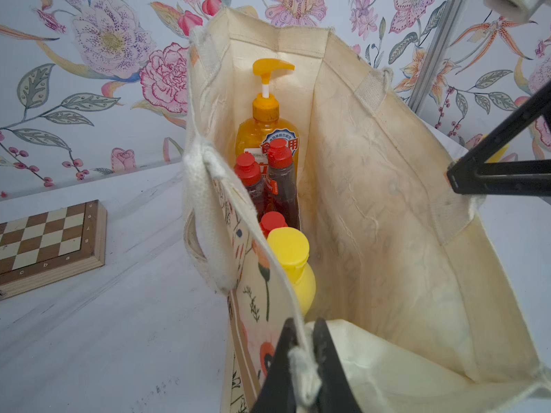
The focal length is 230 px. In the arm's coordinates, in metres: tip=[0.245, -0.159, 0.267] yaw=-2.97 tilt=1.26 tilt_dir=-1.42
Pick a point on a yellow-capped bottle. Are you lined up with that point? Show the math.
Yellow-capped bottle: at (288, 241)
Where the gripper would land if lowered vertically: (307, 331)
Error right in the picture ≈ -0.011 m
Error up in the picture ≈ 0.053 m
Picture right, in the arm's axes = (cos(yaw), sin(yaw)) = (cos(-2.97), sin(-2.97)) = (-0.985, -0.171)
Picture up, in the arm's axes = (-sin(yaw), cos(yaw)) = (0.171, -0.985)
Move = error right × picture right + error up × picture up = -0.011 × (-0.985, -0.171) + 0.053 × (0.171, -0.985) = (0.020, -0.050) m
Target = tip + move = (0.245, -0.159) + (0.020, -0.050) = (0.265, -0.209) m
Distance to move = √(0.020² + (-0.050)²) = 0.054 m
Lined up (within 0.02 m)? 0.054 ≥ 0.02, so no
